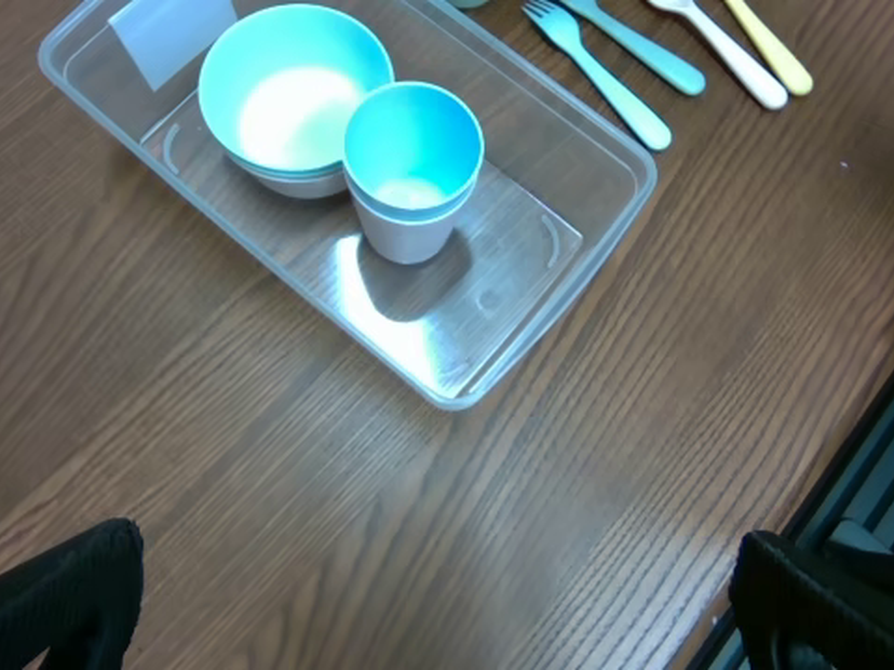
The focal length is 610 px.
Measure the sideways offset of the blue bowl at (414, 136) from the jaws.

From here, 1.5 centimeters left.

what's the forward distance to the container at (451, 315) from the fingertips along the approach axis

Something like 30.3 centimeters.

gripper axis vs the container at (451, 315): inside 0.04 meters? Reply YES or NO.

NO.

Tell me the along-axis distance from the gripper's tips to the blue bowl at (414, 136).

Roughly 30.5 centimeters.

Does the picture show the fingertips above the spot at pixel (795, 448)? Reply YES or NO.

NO.

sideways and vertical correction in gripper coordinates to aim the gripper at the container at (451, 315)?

It's 0.8 centimeters right and 9.5 centimeters down.

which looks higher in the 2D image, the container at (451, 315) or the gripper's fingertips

The container at (451, 315) is higher in the 2D image.

